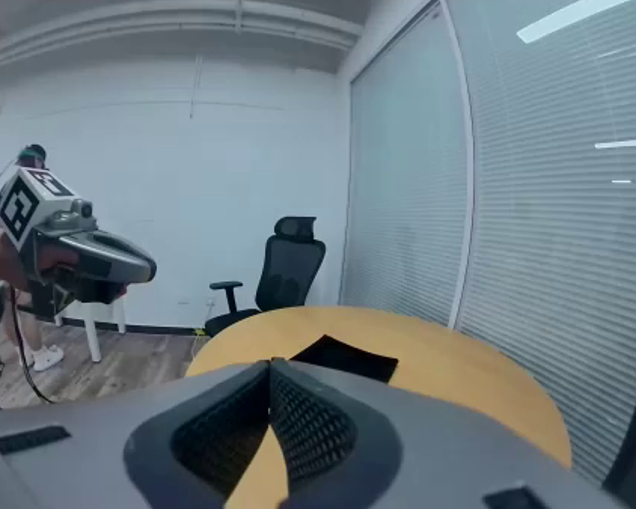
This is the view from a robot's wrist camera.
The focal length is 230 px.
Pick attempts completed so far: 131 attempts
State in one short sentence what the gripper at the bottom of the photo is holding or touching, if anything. The gripper doesn't appear to be holding anything.
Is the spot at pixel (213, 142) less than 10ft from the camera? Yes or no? yes
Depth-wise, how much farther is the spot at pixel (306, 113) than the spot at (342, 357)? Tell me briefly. By about 4.0ft.
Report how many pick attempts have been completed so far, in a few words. 131 attempts
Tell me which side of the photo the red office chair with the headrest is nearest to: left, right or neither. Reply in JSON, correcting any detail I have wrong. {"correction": "The office chair with the headrest is black, not red.", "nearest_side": "neither"}
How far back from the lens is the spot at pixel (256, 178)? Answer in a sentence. That's 5.9ft.
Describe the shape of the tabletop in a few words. Rounded, like an oval
